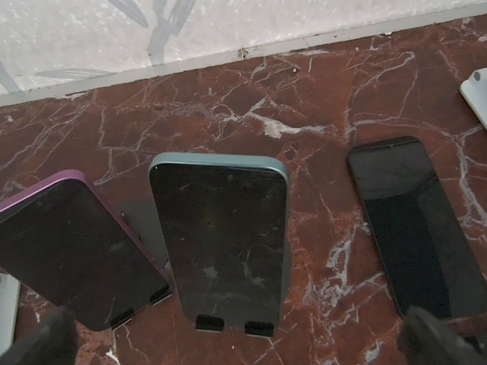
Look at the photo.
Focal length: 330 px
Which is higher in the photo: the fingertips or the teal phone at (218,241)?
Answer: The teal phone at (218,241).
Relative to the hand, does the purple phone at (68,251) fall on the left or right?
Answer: left
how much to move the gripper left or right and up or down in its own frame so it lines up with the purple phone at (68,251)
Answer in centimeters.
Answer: left 10.6, down 7.2
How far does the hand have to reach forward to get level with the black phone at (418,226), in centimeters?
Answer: 15.6
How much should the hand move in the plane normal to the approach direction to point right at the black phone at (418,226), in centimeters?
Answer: right 16.1, down 10.5
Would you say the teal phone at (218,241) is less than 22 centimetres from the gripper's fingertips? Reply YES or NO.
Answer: YES.
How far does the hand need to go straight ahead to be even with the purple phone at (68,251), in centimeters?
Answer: 10.0
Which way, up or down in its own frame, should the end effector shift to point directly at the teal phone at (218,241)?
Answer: down
